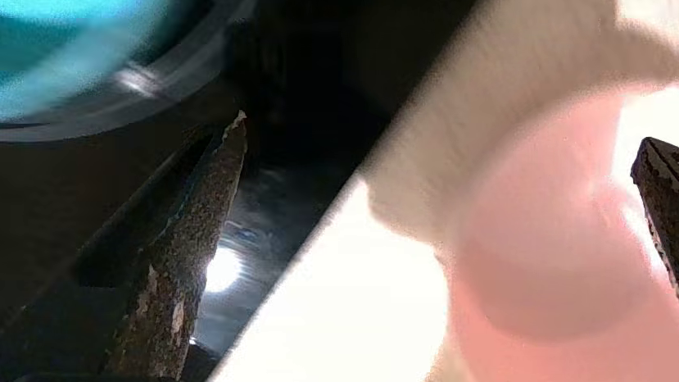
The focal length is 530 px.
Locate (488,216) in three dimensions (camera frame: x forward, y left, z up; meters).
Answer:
(0.206, -0.059, -0.010)

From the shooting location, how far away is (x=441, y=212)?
0.20 meters

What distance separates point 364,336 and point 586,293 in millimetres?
95

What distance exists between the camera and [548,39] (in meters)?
0.19

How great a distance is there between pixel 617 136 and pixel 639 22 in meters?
0.04

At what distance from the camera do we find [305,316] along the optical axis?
0.21 metres

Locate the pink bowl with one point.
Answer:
(563,286)

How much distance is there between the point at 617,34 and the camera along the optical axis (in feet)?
0.64

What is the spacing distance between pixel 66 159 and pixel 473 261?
0.491 ft

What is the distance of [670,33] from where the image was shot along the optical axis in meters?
0.20

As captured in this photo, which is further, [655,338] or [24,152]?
[655,338]

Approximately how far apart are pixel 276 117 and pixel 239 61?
0.02 metres

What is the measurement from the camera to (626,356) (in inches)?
8.85

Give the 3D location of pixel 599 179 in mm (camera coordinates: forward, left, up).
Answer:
(207, -106, 4)

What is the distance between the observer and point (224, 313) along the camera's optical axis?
0.20 metres

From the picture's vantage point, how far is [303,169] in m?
0.19

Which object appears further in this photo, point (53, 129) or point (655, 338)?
point (655, 338)
